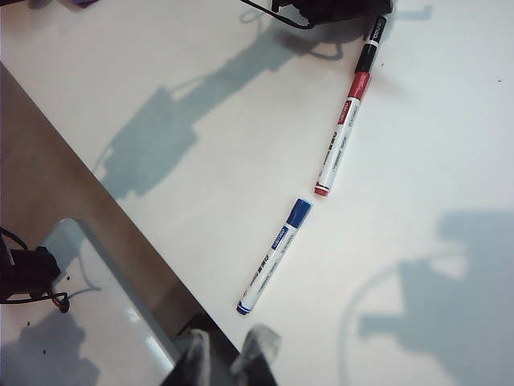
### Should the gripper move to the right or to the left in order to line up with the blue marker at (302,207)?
Right

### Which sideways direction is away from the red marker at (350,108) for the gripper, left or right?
Left

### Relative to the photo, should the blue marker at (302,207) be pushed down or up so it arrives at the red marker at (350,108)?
Up

